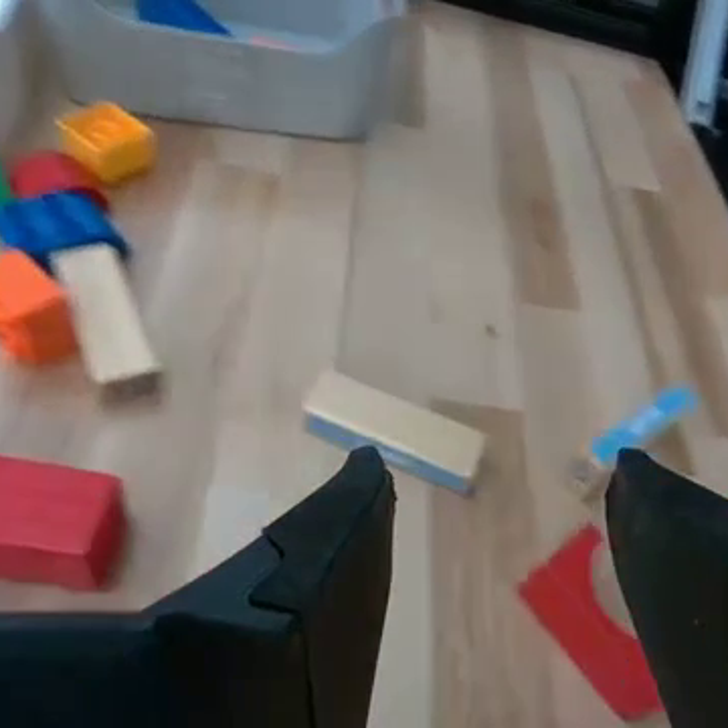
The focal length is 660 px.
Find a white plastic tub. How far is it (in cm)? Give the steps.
Pixel: (290, 79)
Edges: (61, 69), (385, 69)
Size in pixels = 385 − 61 = 324 px
Physical size ≈ 17.7 cm
Distance = focal length × physical size / size in pixels = 660 × 17.7 / 324 = 36.1 cm
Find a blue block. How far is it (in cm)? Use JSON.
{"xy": [51, 223], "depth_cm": 28.7}
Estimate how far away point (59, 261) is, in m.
0.28
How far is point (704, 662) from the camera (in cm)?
7.4
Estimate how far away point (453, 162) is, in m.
0.43
